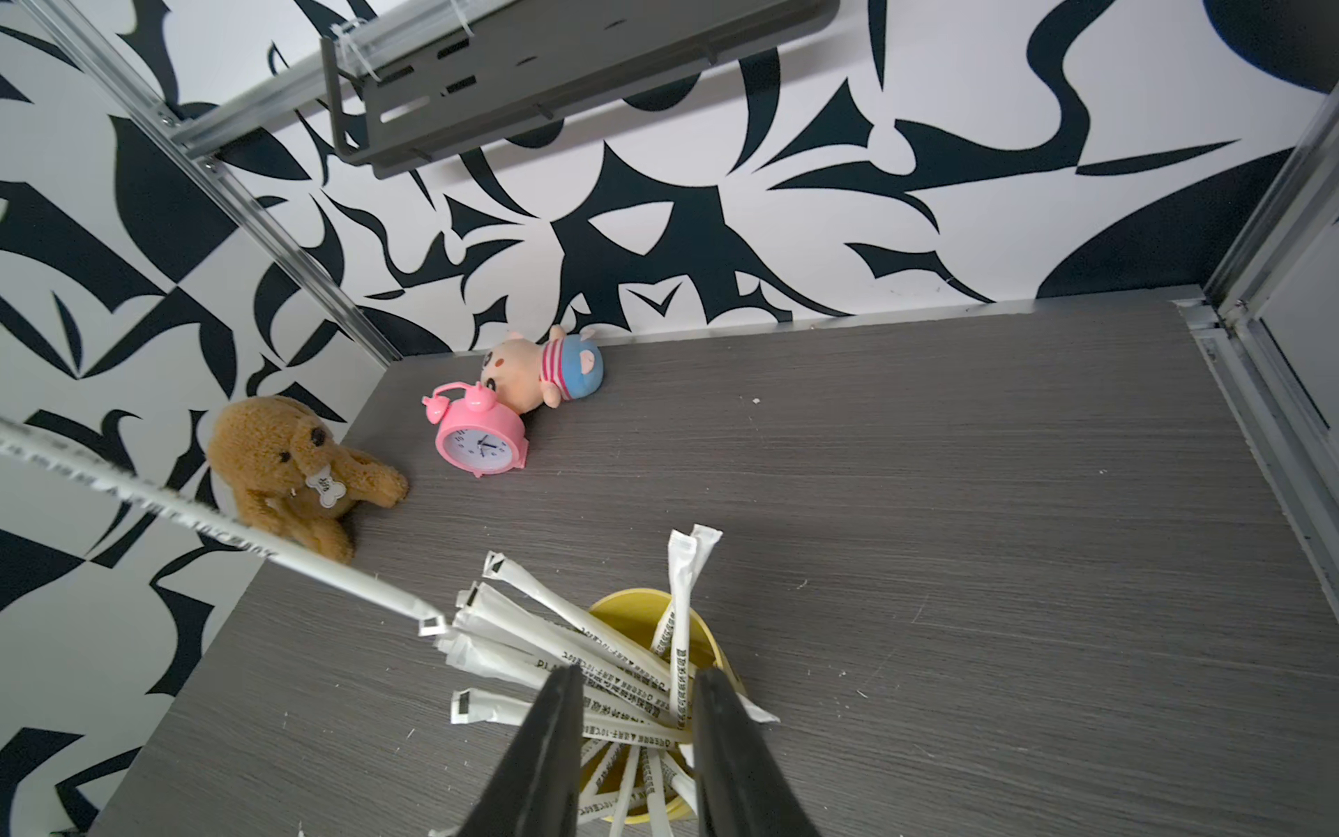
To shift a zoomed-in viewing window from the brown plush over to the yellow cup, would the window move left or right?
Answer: Right.
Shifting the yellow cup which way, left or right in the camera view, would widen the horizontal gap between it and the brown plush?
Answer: Right.
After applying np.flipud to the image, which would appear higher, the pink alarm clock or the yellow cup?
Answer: The yellow cup.
